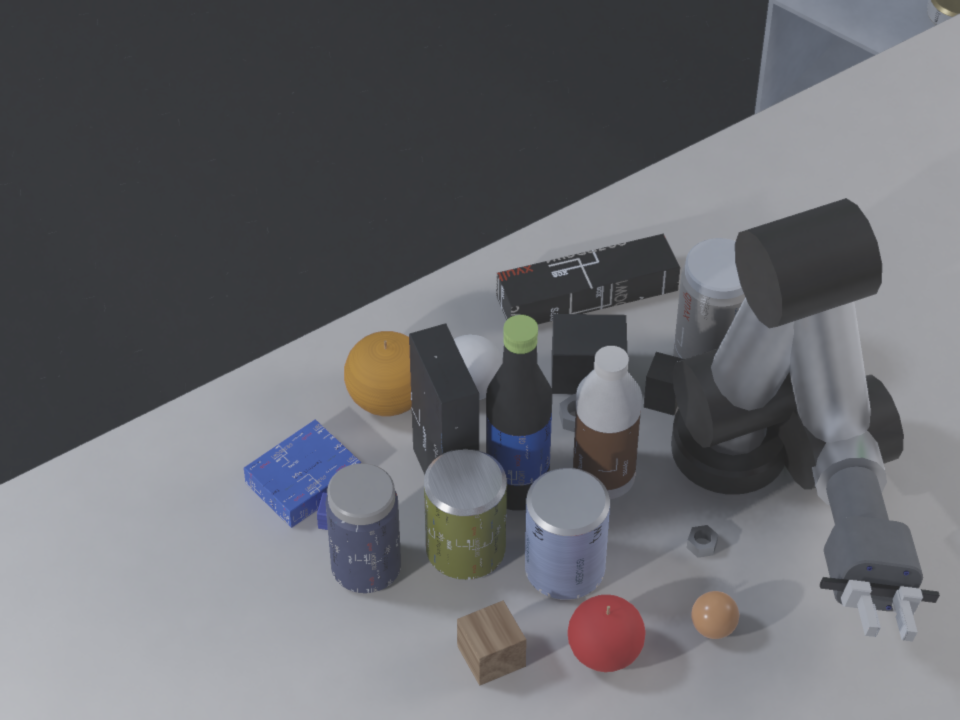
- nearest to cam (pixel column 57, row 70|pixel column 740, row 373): pixel column 740, row 373
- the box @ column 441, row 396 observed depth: 2.09m
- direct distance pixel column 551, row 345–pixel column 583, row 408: 0.22m
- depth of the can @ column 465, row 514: 2.09m
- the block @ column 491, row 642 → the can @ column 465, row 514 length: 0.11m
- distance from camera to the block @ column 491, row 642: 2.08m
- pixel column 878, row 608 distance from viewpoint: 2.08m
